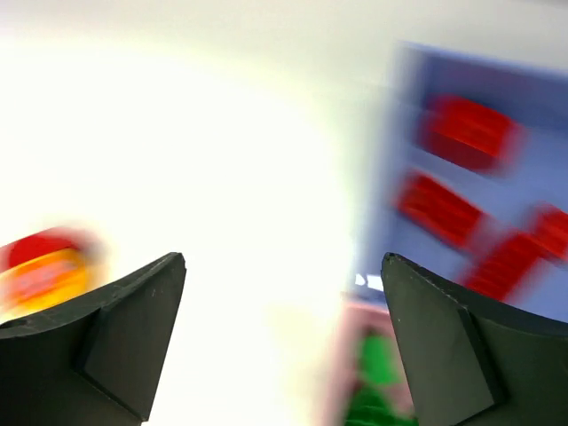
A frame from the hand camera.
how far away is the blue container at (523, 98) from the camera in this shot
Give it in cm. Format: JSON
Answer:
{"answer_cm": 24.2}
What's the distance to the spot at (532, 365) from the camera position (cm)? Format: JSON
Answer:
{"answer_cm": 5.8}
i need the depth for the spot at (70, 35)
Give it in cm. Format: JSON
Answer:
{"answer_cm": 33.0}
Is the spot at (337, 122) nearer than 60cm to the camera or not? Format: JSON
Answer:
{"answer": true}
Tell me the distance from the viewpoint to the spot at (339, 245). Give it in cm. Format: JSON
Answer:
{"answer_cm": 28.5}
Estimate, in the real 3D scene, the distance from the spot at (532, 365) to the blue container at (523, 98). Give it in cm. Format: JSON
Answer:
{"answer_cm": 24.7}
